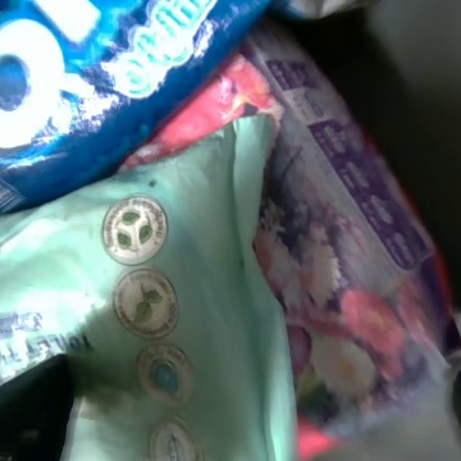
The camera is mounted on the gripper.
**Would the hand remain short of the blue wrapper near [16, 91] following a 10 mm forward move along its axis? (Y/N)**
Y.

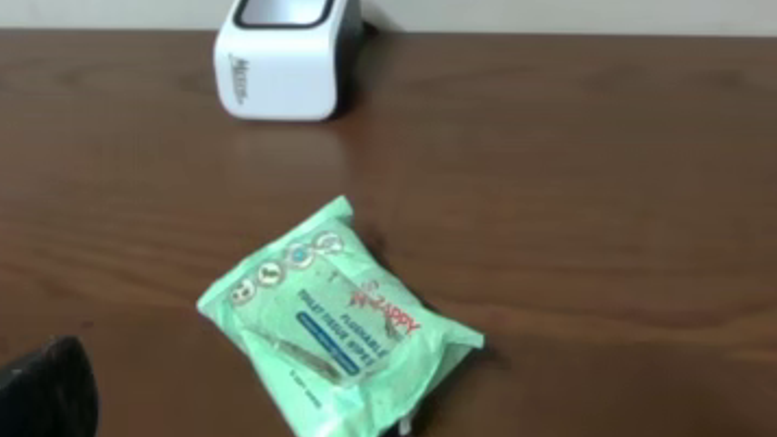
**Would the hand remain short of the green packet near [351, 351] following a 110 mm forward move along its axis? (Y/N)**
Y.

